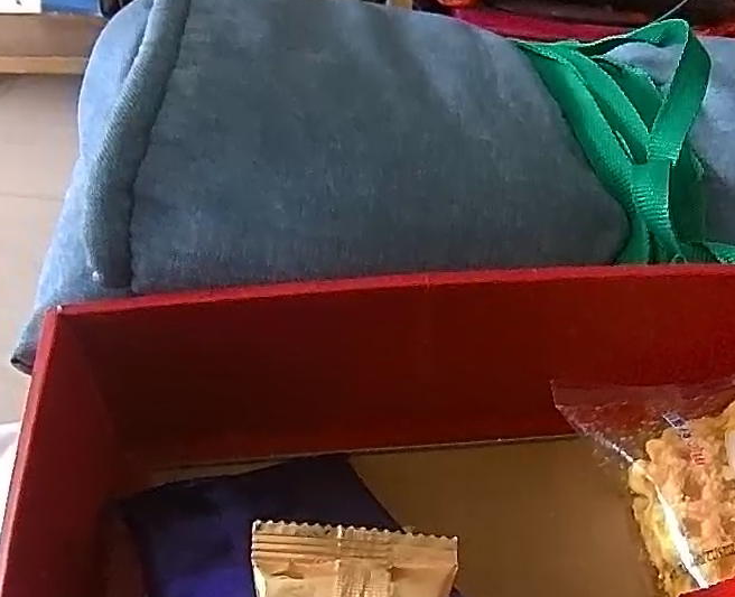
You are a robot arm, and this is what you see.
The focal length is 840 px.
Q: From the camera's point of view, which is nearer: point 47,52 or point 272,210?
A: point 272,210
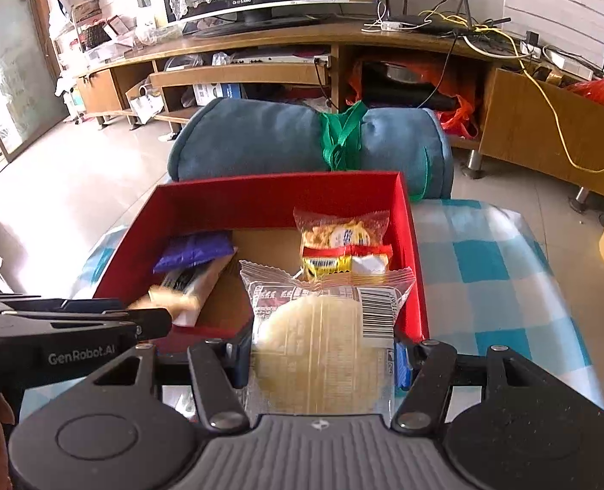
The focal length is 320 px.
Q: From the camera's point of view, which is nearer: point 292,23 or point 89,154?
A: point 292,23
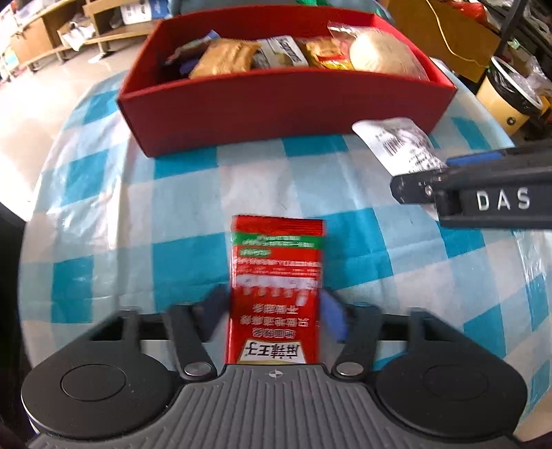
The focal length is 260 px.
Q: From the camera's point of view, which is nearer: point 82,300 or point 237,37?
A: point 82,300
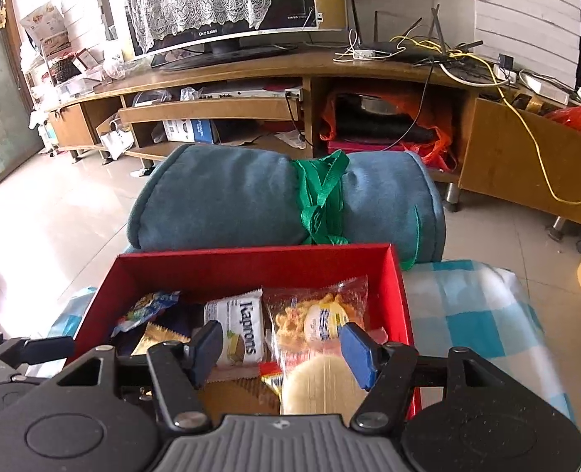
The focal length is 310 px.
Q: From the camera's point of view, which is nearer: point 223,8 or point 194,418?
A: point 194,418
